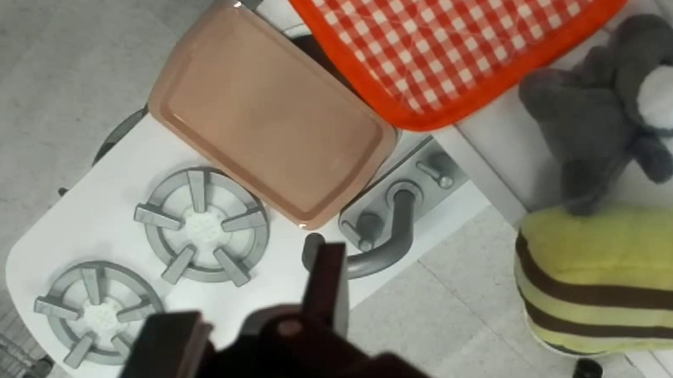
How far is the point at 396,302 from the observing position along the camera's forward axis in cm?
120.3

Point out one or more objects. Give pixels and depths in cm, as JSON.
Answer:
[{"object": "grey plush toy", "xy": [587, 120], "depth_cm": 19.6}]

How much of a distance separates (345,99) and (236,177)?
0.454 ft

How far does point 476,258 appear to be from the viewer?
1.15 meters

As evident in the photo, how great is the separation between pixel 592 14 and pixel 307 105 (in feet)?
1.43

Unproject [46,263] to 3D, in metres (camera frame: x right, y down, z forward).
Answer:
(-0.316, 0.082, 0.729)

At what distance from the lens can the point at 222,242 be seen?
2.230 ft

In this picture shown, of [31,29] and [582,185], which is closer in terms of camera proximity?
[582,185]

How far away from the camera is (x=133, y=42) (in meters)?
1.10

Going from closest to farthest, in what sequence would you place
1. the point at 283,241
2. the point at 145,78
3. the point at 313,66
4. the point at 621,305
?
the point at 621,305
the point at 313,66
the point at 283,241
the point at 145,78

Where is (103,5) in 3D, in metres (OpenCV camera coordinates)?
(-0.378, -0.302, 1.086)

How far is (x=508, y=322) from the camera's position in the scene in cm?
118.6

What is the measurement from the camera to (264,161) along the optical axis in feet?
2.13

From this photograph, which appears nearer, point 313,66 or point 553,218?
point 553,218

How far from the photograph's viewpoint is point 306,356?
4.22 inches

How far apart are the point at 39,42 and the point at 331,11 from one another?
1048 millimetres

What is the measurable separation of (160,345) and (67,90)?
44.91 inches

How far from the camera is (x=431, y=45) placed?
0.22m
